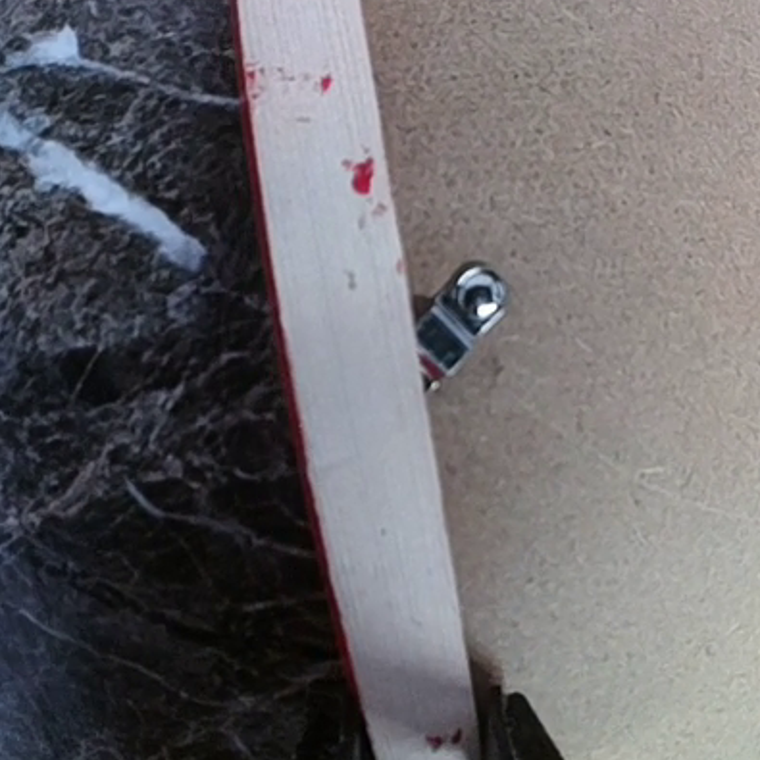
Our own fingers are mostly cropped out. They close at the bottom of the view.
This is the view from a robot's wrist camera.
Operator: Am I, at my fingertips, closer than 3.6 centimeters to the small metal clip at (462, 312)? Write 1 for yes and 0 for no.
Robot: 0
